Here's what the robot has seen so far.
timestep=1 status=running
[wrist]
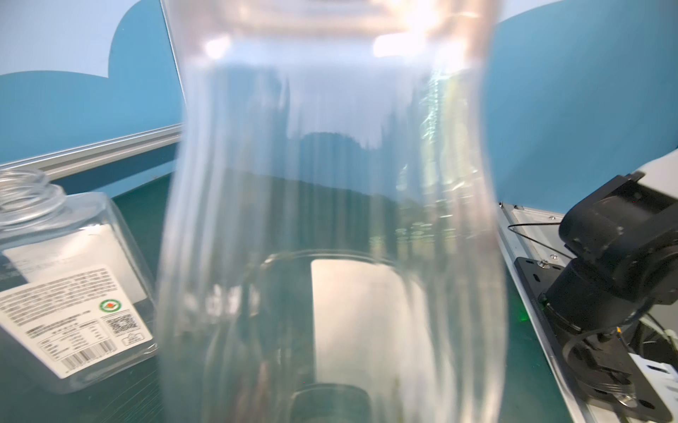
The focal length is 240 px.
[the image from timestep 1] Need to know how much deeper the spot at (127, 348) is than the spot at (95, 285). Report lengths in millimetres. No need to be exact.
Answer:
32 mm
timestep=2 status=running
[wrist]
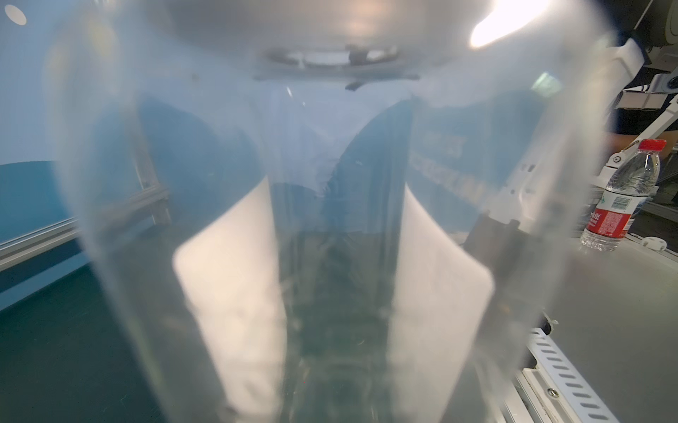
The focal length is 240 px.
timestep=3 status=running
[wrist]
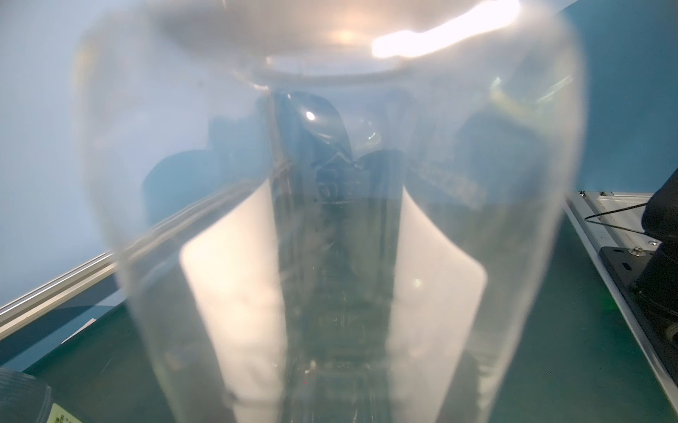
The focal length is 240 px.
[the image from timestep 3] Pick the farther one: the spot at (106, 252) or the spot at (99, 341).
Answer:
the spot at (106, 252)
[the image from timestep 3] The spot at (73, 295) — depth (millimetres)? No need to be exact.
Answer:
368 mm
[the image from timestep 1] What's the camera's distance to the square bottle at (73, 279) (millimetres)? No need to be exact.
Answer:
138 mm
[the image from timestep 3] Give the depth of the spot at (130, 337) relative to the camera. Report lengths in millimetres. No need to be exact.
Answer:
341 mm
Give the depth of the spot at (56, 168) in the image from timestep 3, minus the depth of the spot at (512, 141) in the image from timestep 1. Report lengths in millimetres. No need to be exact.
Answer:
-97 mm
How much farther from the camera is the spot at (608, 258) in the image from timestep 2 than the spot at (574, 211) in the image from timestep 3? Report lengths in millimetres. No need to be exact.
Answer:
96 mm
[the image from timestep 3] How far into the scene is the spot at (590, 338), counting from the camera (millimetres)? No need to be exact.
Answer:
253 mm
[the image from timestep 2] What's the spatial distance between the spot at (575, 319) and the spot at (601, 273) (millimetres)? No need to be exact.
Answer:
207 mm
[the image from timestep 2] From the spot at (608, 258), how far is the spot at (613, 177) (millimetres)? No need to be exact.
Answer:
168 mm
